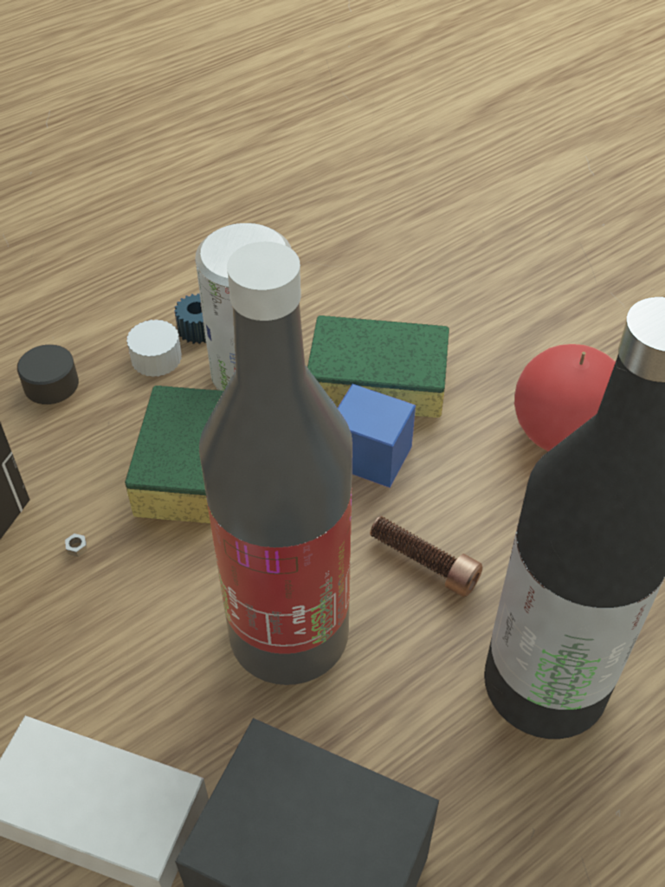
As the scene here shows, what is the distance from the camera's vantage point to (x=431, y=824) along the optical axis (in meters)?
0.509

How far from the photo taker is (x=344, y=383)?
0.755m

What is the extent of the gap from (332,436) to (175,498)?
226 mm

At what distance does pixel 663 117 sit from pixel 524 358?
1.214ft

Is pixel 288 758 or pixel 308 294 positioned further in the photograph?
pixel 308 294

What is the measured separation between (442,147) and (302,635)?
22.38 inches

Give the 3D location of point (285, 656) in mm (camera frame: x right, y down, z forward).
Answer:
(-28, 124, 609)

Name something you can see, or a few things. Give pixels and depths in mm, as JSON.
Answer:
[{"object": "block", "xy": [377, 433], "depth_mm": 703}, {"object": "bolt", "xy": [429, 556], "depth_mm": 675}]

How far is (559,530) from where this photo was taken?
476 mm

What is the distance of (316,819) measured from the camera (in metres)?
0.498

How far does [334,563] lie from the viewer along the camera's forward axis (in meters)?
0.557

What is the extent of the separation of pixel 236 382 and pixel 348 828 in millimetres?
218

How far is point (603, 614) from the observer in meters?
0.504

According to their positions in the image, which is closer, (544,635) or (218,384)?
(544,635)

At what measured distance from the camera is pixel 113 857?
54.2 centimetres

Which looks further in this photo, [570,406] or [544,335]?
[544,335]

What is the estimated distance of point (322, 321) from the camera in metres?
0.791

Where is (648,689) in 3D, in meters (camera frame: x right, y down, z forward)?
(0.192, 0.149, 0.635)
